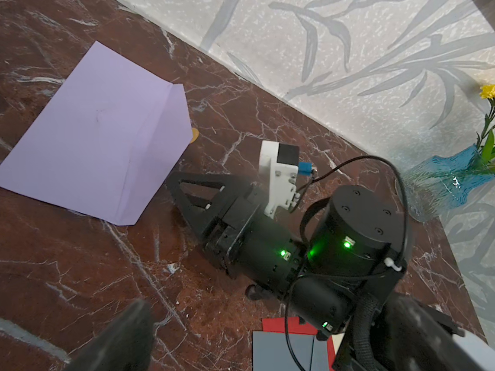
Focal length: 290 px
left/right shift for the purple envelope at 93,157:
19.3 centimeters left.
forward reach from the fingertips to the purple envelope at 93,157:
21.6 centimeters.
